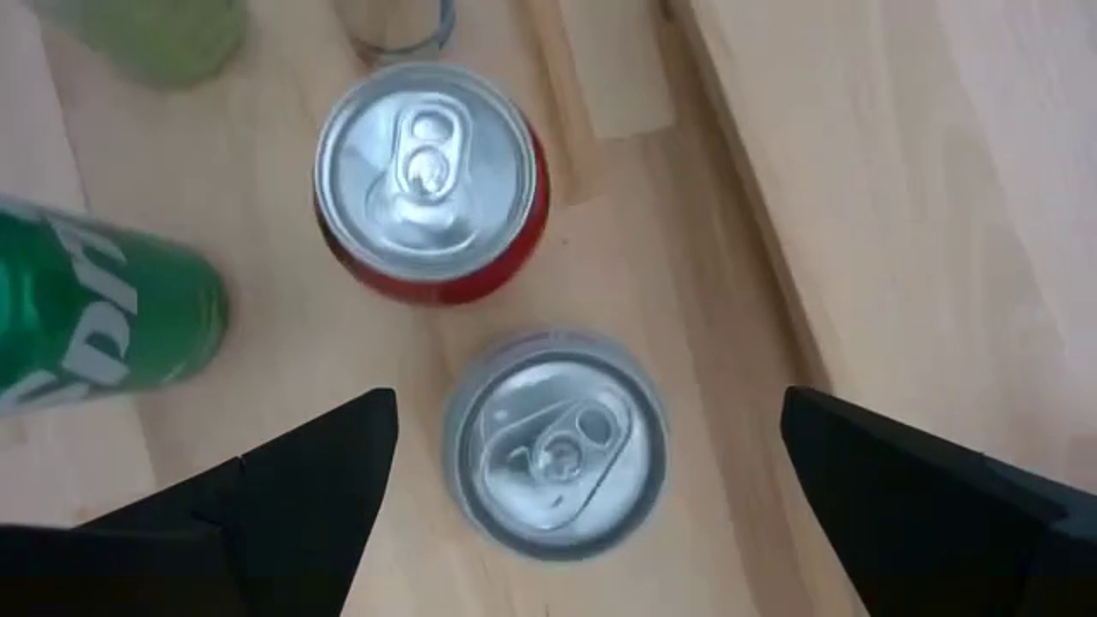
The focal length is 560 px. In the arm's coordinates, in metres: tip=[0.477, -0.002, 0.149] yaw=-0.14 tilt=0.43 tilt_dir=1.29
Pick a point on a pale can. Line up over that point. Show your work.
Pale can: pixel (556, 441)
Spot straight below the gripper: (575, 392)
Gap right in the image: about -0.005 m
Gap up in the image: about -0.012 m
Image right, in the arm's axes = (cos(yaw), sin(yaw)) = (cos(-0.14), sin(-0.14)) = (0.990, -0.140)
Image up, in the arm's axes = (-sin(yaw), cos(yaw)) = (0.140, 0.990)
Move = gap right * image right + gap up * image up = -0.005 * (0.990, -0.140) + (-0.012) * (0.140, 0.990) = (-0.007, -0.011) m
New position = tip + move = (0.477, -0.002) + (-0.007, -0.011) = (0.470, -0.013) m
Length of the move = sqrt((-0.007)^2 + (-0.011)^2) = 0.013 m
Lined up already (within 0.02 m)? 0.013 < 0.02, so yes
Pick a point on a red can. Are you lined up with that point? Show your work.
Red can: pixel (431, 180)
Spot straight below the gripper: (575, 392)
Gap right in the image: about -0.036 m
Gap up in the image: about 0.050 m
Image right, in the arm's axes = (cos(yaw), sin(yaw)) = (cos(-0.14), sin(-0.14)) = (0.990, -0.140)
Image up, in the arm's axes = (-sin(yaw), cos(yaw)) = (0.140, 0.990)
Move = gap right * image right + gap up * image up = -0.036 * (0.990, -0.140) + 0.050 * (0.140, 0.990) = (-0.029, 0.055) m
New position = tip + move = (0.477, -0.002) + (-0.029, 0.055) = (0.448, 0.053) m
Length of the move = sqrt((-0.029)^2 + 0.055^2) = 0.062 m
Lined up (within 0.02 m)? 0.062 >= 0.02, so no
